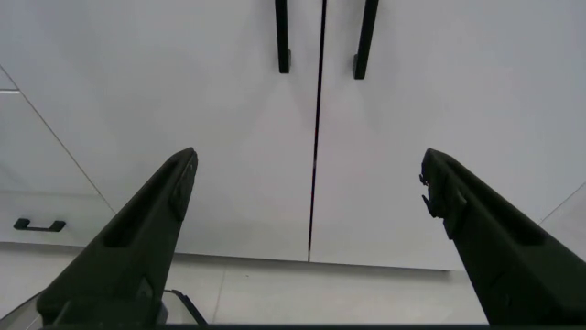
### What is the distance between the camera and pixel (235, 73)?
a) 34.7 cm
b) 57.7 cm
a

### how far is it pixel (497, 291) to the doors @ (412, 137)
a) 81.3 cm
b) 126.2 cm
c) 52.4 cm
d) 33.8 cm
d

### distance from camera to pixel (348, 245)?
a) 98.4 cm
b) 60.9 cm
c) 256.6 cm
d) 158.9 cm
b

